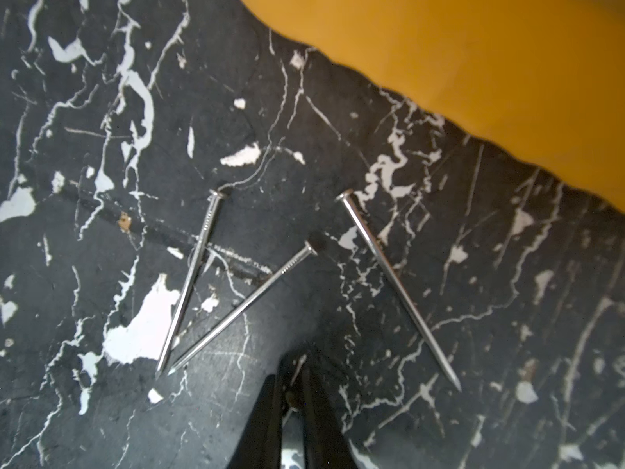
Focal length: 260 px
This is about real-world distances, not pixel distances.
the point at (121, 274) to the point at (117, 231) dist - 16mm
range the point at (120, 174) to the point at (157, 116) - 26mm
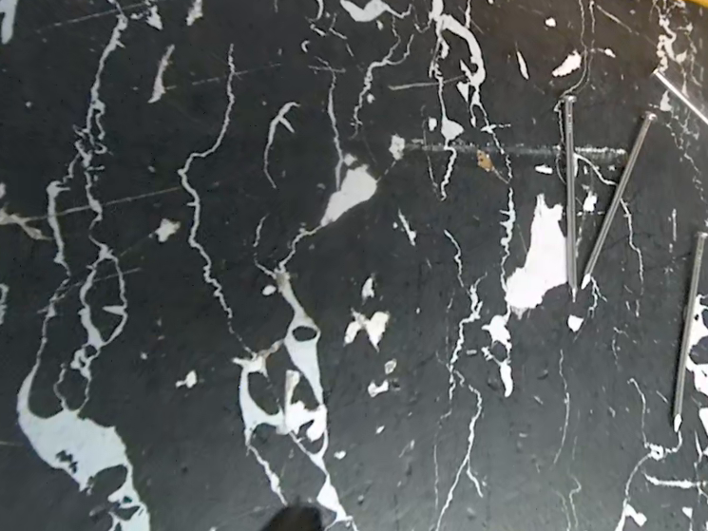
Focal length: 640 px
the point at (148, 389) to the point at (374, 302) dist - 67mm
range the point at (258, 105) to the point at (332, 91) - 24mm
